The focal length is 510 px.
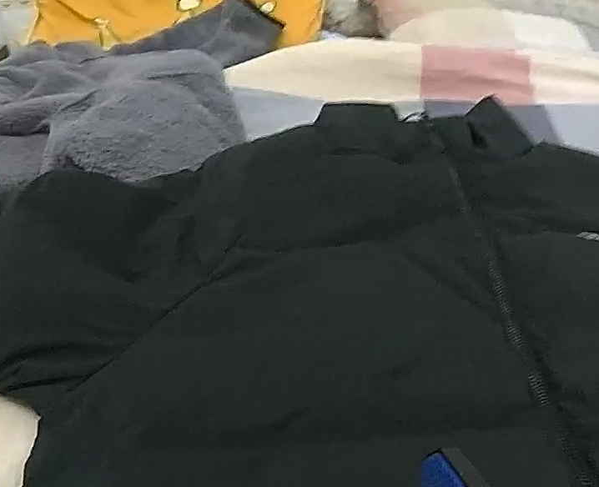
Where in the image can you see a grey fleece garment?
(42, 129)

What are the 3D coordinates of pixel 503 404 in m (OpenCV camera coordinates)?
(0.108, 0.078, 0.241)

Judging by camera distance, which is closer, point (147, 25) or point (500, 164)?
point (500, 164)

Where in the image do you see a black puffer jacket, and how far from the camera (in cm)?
[375,338], 28.7 cm

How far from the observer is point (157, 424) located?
0.24 metres

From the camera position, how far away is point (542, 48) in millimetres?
777

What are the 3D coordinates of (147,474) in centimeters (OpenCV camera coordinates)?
(-7.1, 11.1, 22.0)

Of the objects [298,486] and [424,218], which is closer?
[298,486]

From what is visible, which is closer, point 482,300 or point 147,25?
point 482,300

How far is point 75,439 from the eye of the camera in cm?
24.3

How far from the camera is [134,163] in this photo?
1.417 feet

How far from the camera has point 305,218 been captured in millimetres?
376

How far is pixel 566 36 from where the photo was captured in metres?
0.82

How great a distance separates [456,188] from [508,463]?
0.24 m

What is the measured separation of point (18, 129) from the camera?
51.4 centimetres

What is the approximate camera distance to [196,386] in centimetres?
26.4

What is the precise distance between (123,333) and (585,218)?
0.36 m

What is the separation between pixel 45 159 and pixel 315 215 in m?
0.28

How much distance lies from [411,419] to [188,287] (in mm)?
171
